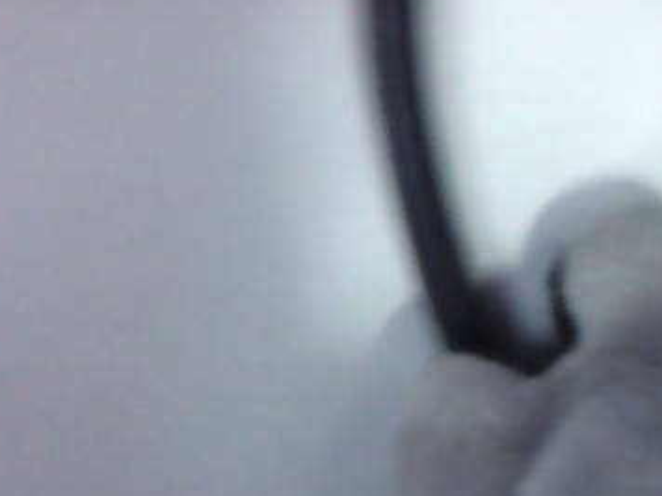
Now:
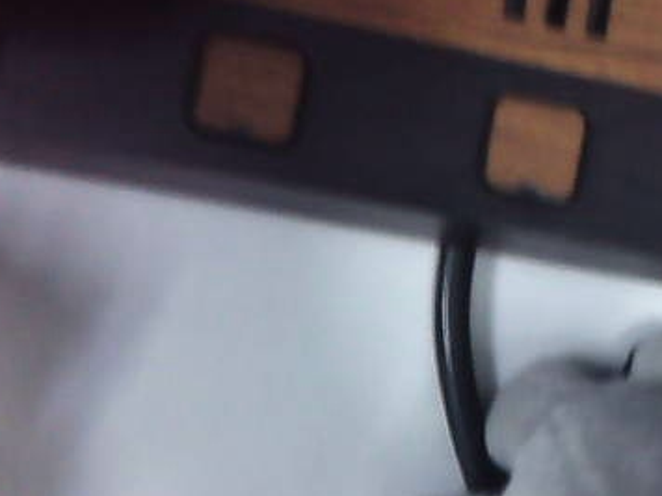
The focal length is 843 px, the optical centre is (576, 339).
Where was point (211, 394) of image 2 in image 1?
[2, 92]
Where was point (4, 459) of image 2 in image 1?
out of view
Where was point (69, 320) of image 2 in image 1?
out of view
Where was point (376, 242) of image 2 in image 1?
out of view
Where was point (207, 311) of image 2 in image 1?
out of view
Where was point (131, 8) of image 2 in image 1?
out of view
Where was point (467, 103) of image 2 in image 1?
out of view
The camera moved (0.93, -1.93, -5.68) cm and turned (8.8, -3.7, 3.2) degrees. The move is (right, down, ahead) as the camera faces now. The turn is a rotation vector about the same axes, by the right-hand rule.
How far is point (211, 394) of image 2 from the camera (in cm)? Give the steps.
Same point in image 1: (2, 92)
Lens distortion: small
With the camera's turn undone = (2, 92) rotated by (-8.8, 3.7, -3.2) degrees = (85, 263)
Parallax in y = 263 − 394 = -131 px
Pixels from centre = 263 − 339 = -76 px
Depth = (focal length × move down − pixels from centre × move ahead) ÷ parallax = (843 × (-1.93) − (-76) × (-5.68)) ÷ (-131) = (-1626.99 − 431.68) ÷ (-131) = -2058.67 ÷ (-131) = 15.7 cm
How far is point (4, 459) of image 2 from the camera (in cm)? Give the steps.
Same point in image 1: out of view, so can't triangulate
Depth ≈ 15.2 cm
